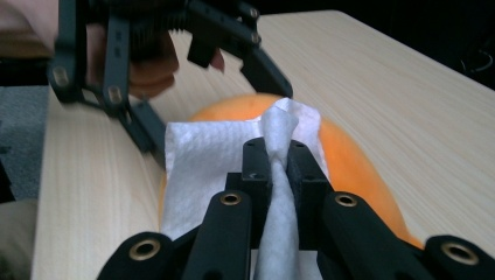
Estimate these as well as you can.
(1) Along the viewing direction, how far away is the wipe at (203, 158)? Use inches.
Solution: ~4.0 inches
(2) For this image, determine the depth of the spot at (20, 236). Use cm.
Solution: ~26.4 centimetres
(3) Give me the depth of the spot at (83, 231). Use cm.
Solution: ~18.9 centimetres
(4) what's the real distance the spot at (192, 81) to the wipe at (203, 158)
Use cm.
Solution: ~26.5 centimetres
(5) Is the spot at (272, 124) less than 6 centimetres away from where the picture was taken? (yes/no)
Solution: no
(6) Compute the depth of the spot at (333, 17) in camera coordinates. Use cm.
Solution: ~58.8 centimetres
